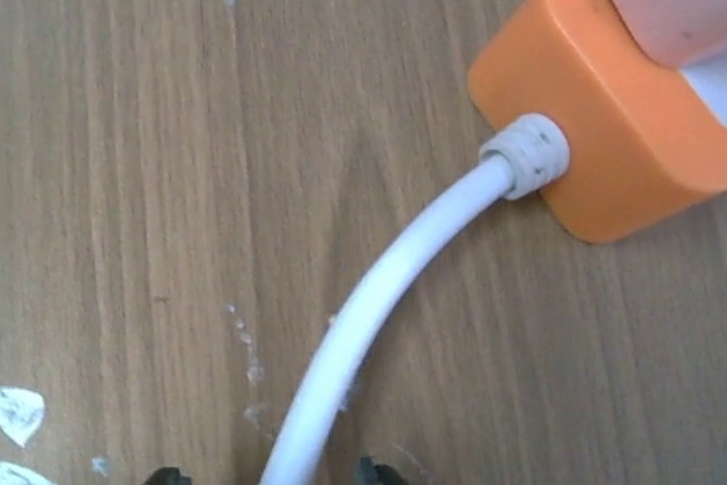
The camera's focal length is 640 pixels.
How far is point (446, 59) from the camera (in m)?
0.137
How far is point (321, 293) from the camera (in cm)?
12.4
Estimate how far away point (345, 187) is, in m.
0.128
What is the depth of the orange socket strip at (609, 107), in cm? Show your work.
Actual span ≈ 4.5 cm
Opposite edges: (508, 23), (714, 195)
Span in pixels = √((714 - 508)² + (195 - 23)²) = 268 px
Distance from the camera = focal length × actual span / span in pixels = 640 × 4.5 / 268 = 10.7 cm
